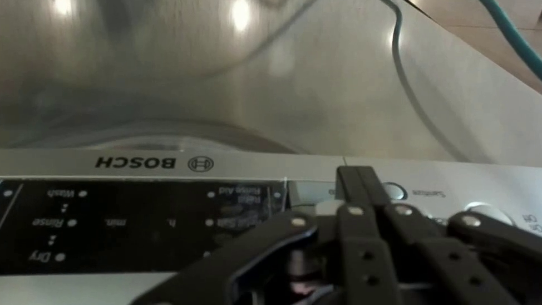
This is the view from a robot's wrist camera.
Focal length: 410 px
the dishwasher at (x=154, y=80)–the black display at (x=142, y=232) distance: 17 cm
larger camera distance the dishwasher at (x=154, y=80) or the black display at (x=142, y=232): The dishwasher
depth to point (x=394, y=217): 13 cm
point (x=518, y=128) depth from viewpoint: 29 cm
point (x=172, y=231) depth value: 16 cm
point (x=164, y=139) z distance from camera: 24 cm
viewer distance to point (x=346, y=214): 13 cm
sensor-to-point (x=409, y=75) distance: 36 cm
